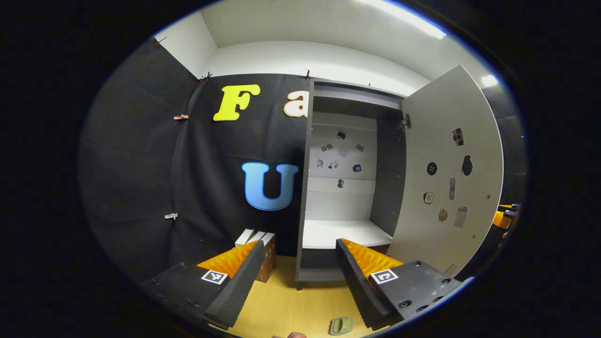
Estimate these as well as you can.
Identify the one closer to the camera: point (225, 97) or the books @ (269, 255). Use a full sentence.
Comparing point (225, 97) and the books @ (269, 255), the smaller distance from the camera belongs to the books @ (269, 255).
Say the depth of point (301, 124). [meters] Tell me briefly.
Along the camera's viewing axis, point (301, 124) is 0.853 m out.
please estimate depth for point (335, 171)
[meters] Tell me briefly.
The distance from the camera to point (335, 171) is 0.739 m.
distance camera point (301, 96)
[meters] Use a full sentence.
From the look of it, point (301, 96) is 0.853 m from the camera.
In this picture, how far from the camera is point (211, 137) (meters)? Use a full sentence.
From the look of it, point (211, 137) is 0.789 m from the camera.
